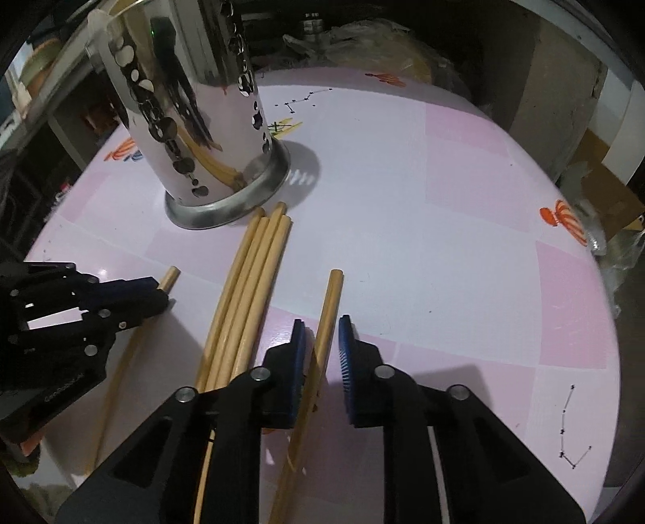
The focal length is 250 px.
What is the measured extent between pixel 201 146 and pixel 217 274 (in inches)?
3.31

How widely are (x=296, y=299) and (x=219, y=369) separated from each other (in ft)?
0.20

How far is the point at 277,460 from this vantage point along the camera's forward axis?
10.0 cm

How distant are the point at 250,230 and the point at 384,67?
1.146 feet

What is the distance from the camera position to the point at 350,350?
0.09 m

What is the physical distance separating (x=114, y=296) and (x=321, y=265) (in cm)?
13.0

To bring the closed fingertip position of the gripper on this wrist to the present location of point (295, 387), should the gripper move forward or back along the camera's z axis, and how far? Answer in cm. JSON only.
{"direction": "back", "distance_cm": 5.4}

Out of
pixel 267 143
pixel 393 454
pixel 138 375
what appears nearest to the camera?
pixel 393 454

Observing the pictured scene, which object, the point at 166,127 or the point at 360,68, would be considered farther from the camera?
the point at 360,68

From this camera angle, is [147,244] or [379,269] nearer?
[379,269]

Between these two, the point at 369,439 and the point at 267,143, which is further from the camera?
the point at 267,143

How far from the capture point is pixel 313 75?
29.0cm

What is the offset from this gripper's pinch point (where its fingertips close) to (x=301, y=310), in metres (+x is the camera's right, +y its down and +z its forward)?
(-0.011, -0.011, 0.010)

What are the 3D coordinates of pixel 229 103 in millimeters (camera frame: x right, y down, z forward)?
(-54, -98, 118)

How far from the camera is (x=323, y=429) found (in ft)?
0.35

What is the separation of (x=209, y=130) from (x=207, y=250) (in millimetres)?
83

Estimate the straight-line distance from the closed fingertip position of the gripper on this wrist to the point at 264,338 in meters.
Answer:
0.03

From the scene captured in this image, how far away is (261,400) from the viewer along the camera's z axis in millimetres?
69

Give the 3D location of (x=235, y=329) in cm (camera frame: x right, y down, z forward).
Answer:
(-4.7, 3.5, 13.1)

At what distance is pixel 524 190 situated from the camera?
168 mm

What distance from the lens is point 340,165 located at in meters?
0.19

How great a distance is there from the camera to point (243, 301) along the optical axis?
0.454ft

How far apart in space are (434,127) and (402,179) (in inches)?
4.21

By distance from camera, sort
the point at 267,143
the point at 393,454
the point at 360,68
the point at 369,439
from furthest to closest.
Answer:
the point at 360,68
the point at 267,143
the point at 369,439
the point at 393,454

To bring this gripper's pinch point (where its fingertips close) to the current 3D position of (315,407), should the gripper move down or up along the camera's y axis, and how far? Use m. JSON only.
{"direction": "down", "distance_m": 0.037}

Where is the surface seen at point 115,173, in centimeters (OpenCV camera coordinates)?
(-29.3, -13.3, 24.7)

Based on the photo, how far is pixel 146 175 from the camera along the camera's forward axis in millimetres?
227
